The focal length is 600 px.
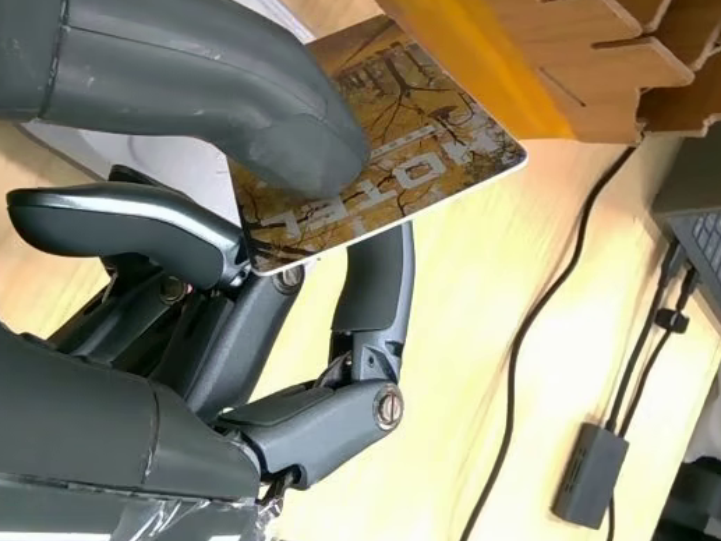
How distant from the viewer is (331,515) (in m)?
0.30

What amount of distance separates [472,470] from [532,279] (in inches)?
4.81

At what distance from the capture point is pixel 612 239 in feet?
1.39

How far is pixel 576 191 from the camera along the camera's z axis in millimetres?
389

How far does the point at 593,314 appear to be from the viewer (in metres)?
0.42

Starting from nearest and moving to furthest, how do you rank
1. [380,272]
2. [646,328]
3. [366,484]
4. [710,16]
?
[380,272]
[710,16]
[366,484]
[646,328]

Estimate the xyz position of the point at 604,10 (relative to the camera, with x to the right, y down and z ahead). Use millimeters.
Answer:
(82, -87, 202)

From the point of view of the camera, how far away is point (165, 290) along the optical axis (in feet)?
0.48

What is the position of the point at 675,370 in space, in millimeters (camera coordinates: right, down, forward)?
(270, 85, 517)

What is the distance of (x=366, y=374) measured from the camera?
0.455 feet

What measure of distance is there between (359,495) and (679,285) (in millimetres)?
322

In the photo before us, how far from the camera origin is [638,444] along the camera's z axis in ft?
1.62

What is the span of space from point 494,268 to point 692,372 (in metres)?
0.30

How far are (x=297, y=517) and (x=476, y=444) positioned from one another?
0.12 metres

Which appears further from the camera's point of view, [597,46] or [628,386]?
[628,386]

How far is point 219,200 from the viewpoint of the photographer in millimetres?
242

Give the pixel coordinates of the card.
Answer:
(392,151)

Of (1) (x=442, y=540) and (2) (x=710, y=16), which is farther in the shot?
(1) (x=442, y=540)
